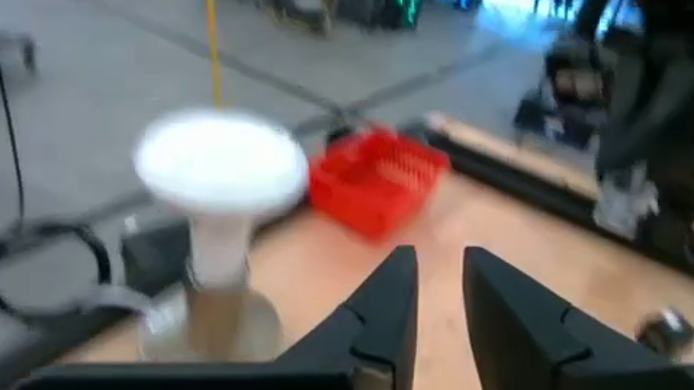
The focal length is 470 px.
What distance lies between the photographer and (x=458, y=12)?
17.179 feet

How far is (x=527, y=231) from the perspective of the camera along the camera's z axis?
0.56 meters

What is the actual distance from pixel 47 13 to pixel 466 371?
4.07 metres

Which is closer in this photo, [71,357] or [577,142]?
[71,357]

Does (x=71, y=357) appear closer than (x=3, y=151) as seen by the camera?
Yes

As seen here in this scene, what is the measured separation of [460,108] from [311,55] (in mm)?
1276

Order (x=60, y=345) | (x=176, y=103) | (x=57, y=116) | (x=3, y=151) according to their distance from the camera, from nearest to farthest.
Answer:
(x=60, y=345), (x=3, y=151), (x=57, y=116), (x=176, y=103)

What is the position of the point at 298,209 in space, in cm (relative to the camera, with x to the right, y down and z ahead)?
(-5.1, 1.5, 51.7)

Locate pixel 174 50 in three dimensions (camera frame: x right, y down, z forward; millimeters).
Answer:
(-1177, -1004, 3337)

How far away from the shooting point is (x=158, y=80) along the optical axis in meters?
2.86

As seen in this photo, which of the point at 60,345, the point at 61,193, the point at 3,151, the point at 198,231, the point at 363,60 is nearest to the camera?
the point at 198,231

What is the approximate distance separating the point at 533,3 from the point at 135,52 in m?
3.74

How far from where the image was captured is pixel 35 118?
2.29 metres

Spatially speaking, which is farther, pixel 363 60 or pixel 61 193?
pixel 363 60

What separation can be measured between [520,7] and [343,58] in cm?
217.6

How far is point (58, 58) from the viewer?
289.6 centimetres

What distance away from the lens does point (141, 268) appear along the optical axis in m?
0.40

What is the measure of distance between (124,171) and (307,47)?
2281mm

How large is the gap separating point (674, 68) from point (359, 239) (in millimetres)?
320

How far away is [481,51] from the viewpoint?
4.72 meters

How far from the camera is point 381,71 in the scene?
12.236ft

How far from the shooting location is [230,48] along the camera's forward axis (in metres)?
3.57

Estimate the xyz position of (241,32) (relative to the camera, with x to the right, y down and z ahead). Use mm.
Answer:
(-865, -1352, 3964)
